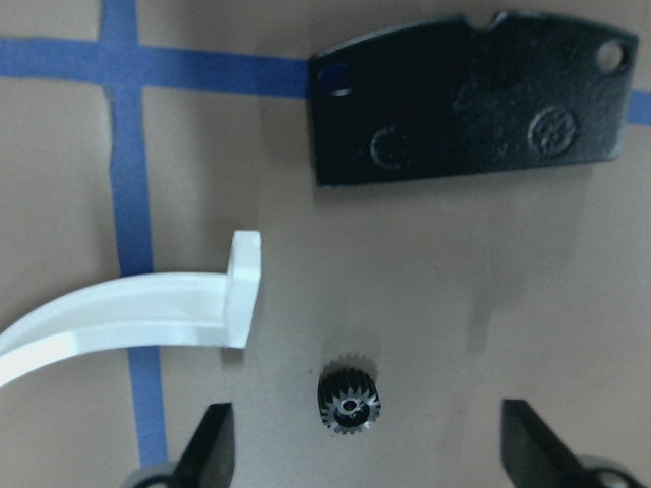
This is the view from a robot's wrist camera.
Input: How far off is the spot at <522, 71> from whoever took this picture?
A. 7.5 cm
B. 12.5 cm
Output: B. 12.5 cm
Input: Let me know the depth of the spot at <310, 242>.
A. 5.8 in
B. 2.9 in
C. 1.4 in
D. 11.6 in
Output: A. 5.8 in
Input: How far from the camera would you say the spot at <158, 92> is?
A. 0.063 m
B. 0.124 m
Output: B. 0.124 m
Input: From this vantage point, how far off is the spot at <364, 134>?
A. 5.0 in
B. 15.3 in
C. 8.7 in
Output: A. 5.0 in
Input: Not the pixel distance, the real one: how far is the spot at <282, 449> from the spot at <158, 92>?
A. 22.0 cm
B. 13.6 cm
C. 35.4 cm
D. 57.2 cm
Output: B. 13.6 cm
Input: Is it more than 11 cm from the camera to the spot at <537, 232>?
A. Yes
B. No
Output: A. Yes
